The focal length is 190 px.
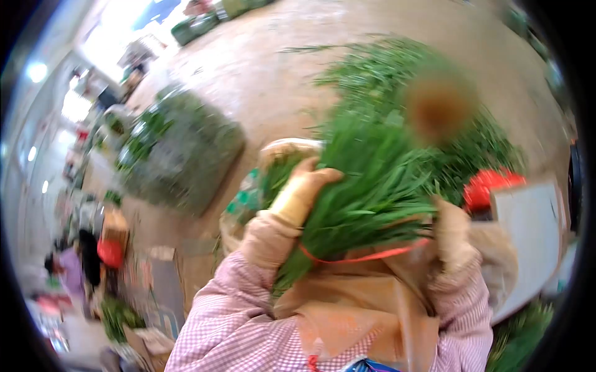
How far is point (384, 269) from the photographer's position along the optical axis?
0.327 meters

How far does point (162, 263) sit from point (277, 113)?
125.6 cm

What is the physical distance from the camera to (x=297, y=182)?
1.014 feet

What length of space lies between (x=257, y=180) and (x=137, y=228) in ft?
4.195

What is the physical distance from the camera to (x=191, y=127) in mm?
674

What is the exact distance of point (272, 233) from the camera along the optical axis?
0.287 meters

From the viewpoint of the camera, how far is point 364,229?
11.26 inches

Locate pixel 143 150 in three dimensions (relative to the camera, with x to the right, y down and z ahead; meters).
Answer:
(-0.576, -0.144, 0.559)

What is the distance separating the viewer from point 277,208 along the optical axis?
297 millimetres

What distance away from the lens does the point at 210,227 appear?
0.946m

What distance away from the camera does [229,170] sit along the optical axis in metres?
0.932

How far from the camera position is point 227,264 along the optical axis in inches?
12.22

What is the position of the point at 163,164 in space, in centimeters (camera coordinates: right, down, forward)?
(-50.8, -9.3, 62.1)

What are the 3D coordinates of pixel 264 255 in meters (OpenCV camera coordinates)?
(-0.045, 0.110, 0.293)

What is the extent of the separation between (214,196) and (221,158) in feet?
0.688
